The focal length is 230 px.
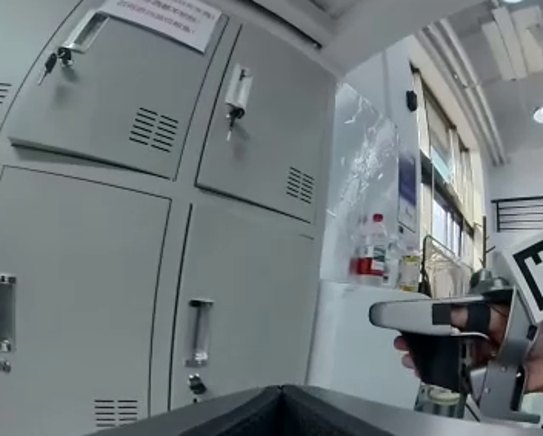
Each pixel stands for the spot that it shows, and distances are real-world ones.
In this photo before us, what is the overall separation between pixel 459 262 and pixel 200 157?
8.244 ft

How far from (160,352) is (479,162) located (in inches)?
240.79

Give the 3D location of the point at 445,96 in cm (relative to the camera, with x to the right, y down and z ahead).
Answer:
(298.6, -230.9, 349.9)

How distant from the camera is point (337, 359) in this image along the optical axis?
16.58 inches

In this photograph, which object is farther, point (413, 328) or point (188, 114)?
point (188, 114)

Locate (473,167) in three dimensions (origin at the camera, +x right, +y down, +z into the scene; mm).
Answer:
(4249, -1317, 4163)

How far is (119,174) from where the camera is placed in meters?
0.319

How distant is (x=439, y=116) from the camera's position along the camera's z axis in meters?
3.685

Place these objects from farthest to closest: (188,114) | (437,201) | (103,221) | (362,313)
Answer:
(437,201), (362,313), (188,114), (103,221)

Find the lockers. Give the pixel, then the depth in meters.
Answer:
(88,302), 0.262 meters

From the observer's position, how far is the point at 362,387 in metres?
0.449

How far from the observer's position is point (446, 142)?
146.69 inches

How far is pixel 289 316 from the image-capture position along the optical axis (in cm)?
43.0

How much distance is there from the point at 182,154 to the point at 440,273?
8.016 feet

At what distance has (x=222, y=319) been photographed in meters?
0.356

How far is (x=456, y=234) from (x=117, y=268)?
170.73 inches

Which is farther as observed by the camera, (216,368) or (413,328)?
(216,368)

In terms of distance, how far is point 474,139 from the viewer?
13.260 ft
